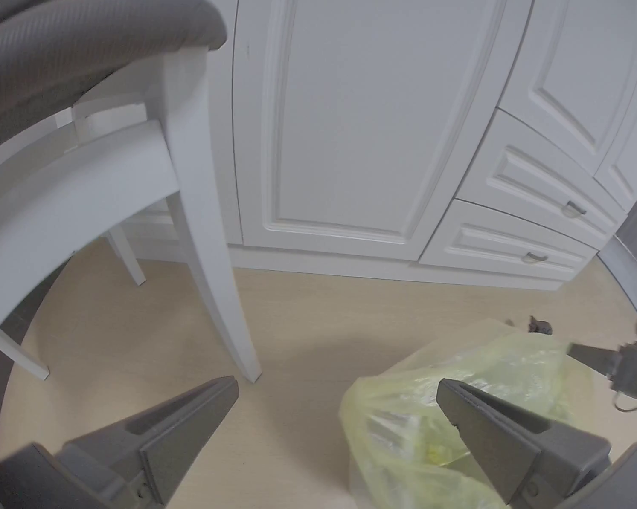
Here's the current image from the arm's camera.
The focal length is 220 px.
depth of point column 229, row 338
[A] 37 centimetres [B] 8 centimetres [C] 22 centimetres [D] 14 centimetres
C
Is point column 344, row 329 nearer than 90 centimetres to the camera or not?
[A] Yes [B] No
A
quick q: point column 440, row 253 farther from cam than point column 388, row 198?
[A] No [B] Yes
B
